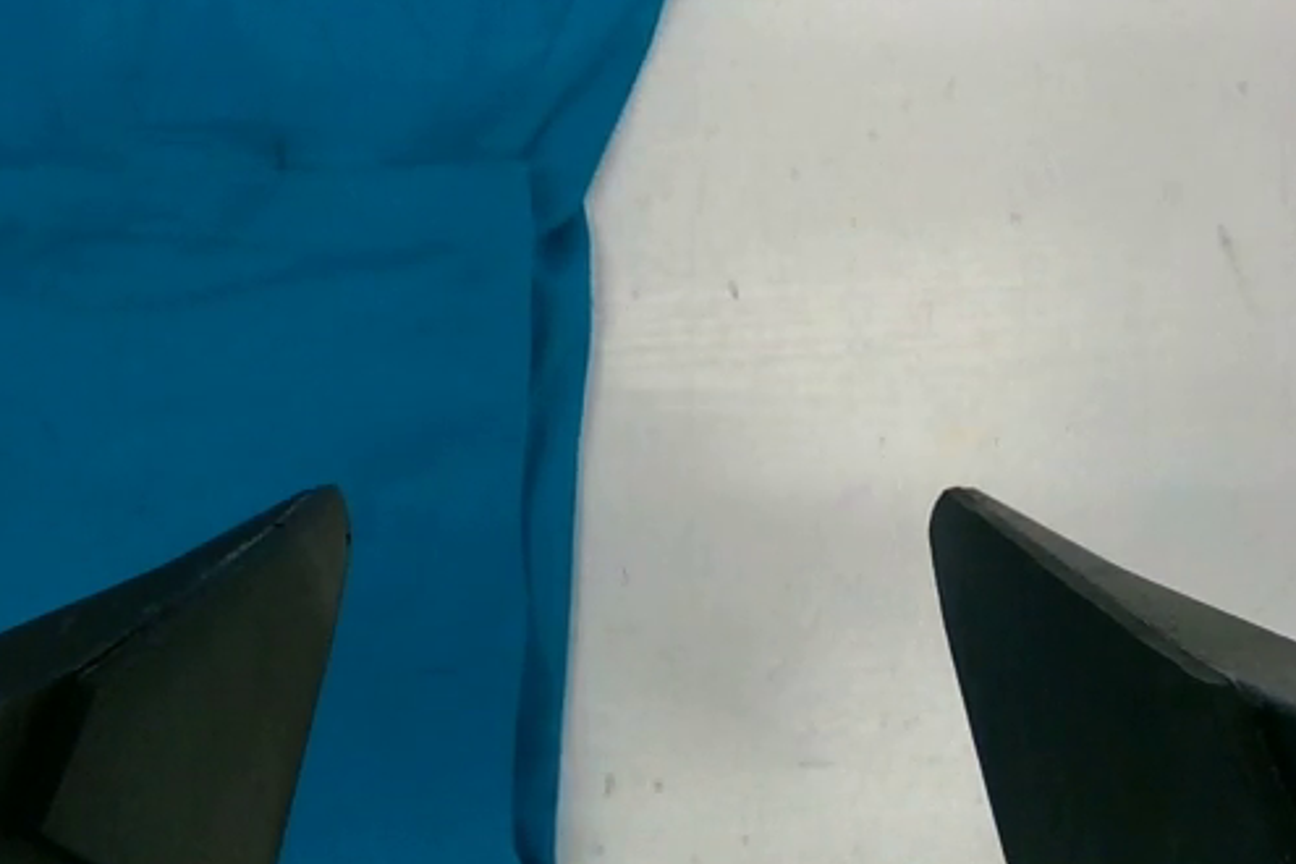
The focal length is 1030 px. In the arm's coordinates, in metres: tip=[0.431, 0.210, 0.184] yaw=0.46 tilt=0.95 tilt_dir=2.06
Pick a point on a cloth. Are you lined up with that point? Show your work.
Cloth: at (250, 53)
Where the gripper would land if it went straight down: (665, 486)
Error right in the picture ≈ -0.126 m
Error up in the picture ≈ 0.131 m
Picture right, in the arm's axes = (cos(yaw), sin(yaw)) = (cos(0.46), sin(0.46)) = (0.896, 0.444)
Picture up, in the arm's axes = (-sin(yaw), cos(yaw)) = (-0.444, 0.896)
Move = error right * picture right + error up * picture up = -0.126 * (0.896, 0.444) + 0.131 * (-0.444, 0.896) = (-0.171, 0.061) m
New position = tip + move = (0.431, 0.210) + (-0.171, 0.061) = (0.260, 0.271) m
Distance to move = sqrt((-0.171)^2 + 0.061^2) = 0.182 m
Lined up (within 0.02 m)? 0.182 >= 0.02, so no
